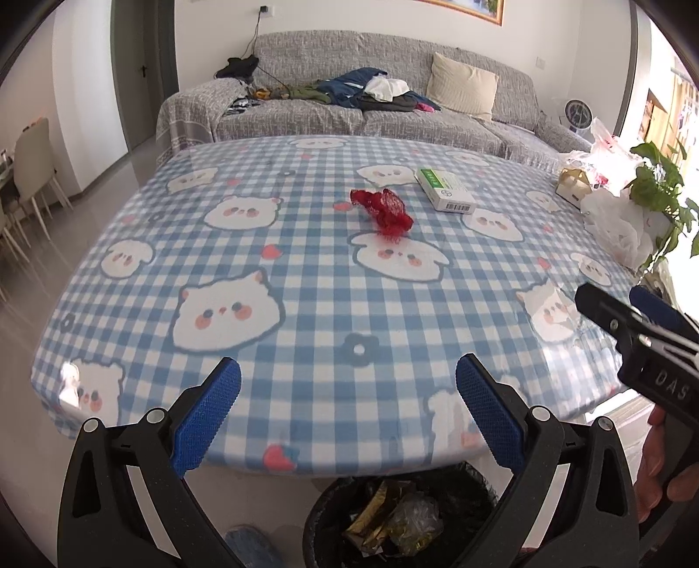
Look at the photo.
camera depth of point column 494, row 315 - 232 mm
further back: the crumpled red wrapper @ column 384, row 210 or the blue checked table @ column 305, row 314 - the crumpled red wrapper
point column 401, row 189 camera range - 379 mm
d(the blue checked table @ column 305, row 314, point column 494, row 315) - 178 mm
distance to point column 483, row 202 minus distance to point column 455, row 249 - 88 mm
